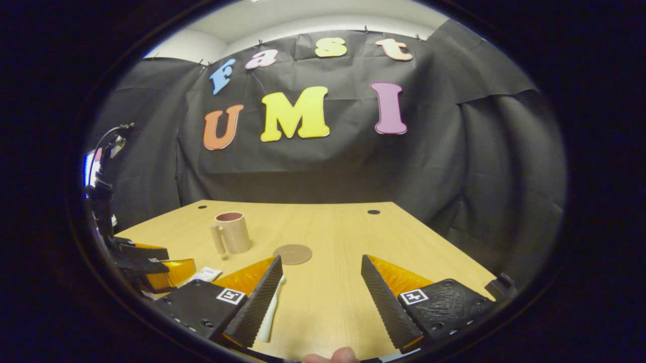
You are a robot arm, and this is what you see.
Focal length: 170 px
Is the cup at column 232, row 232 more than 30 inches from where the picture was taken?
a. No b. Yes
a. No
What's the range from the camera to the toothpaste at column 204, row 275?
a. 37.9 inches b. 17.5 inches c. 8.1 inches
c. 8.1 inches
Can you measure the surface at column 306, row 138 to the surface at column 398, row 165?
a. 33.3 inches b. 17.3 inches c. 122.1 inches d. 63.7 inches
b. 17.3 inches
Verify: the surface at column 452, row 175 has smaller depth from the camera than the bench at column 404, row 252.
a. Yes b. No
b. No
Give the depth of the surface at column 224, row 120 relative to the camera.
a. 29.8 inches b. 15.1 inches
a. 29.8 inches
